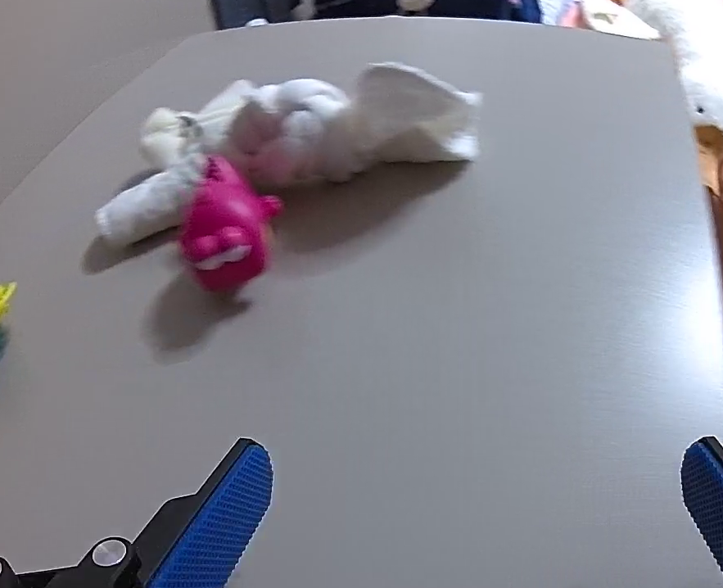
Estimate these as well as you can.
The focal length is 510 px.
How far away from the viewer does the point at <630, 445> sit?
13.7 cm
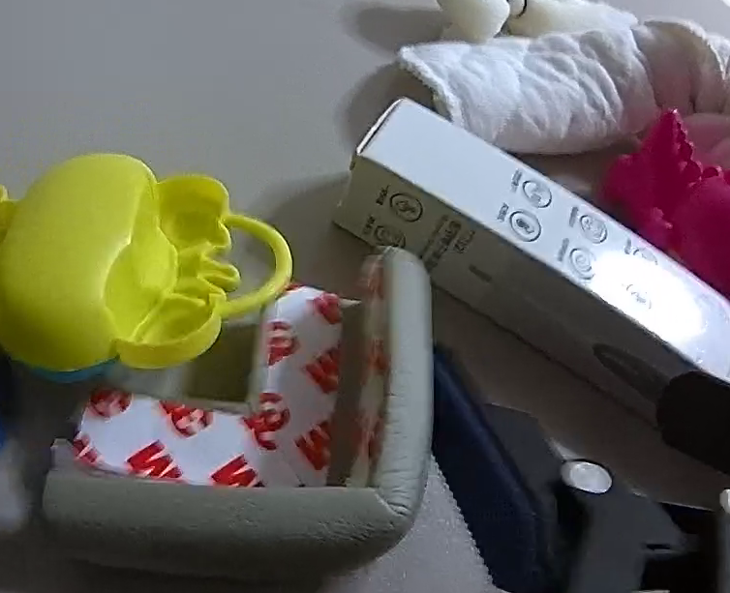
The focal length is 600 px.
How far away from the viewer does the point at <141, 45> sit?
16.8 cm
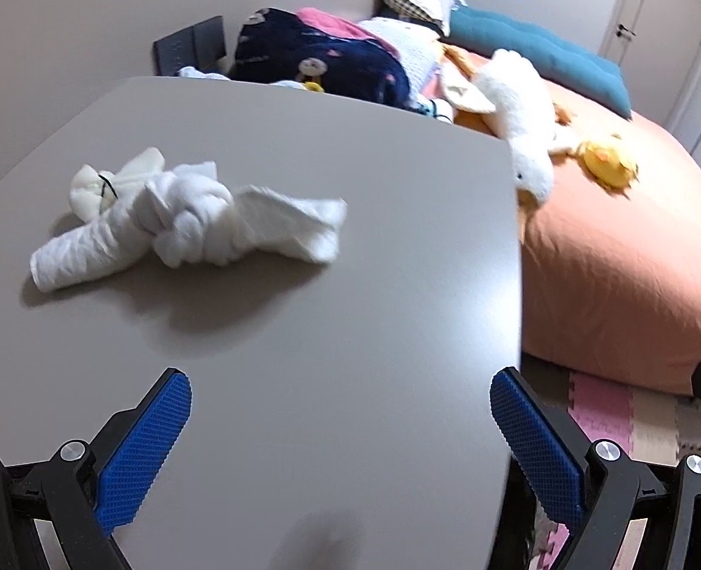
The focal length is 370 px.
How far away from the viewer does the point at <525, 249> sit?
74.3 cm
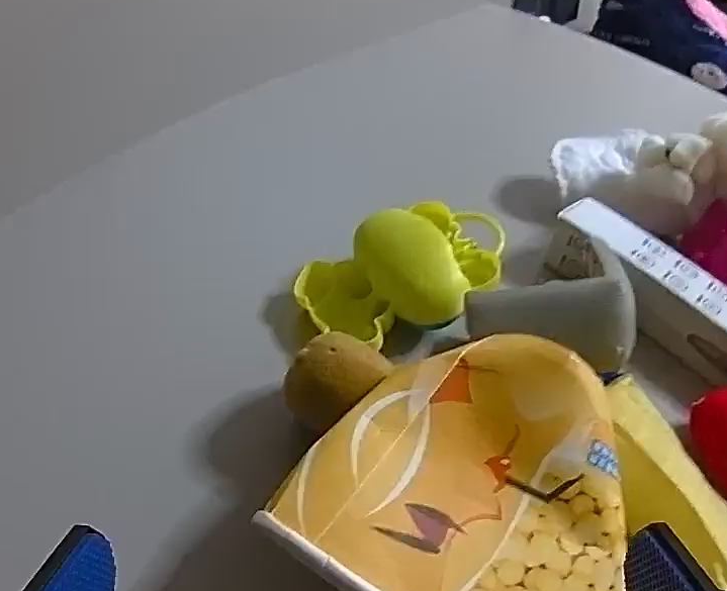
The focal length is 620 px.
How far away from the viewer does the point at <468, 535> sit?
14.3 cm
